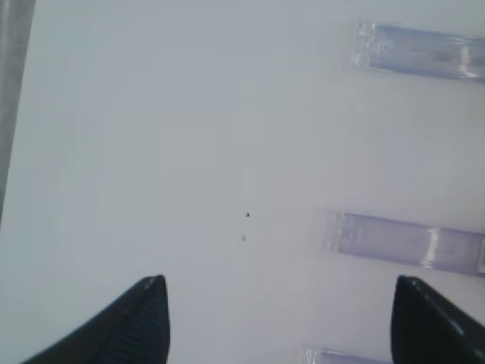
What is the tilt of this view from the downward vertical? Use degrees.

10°

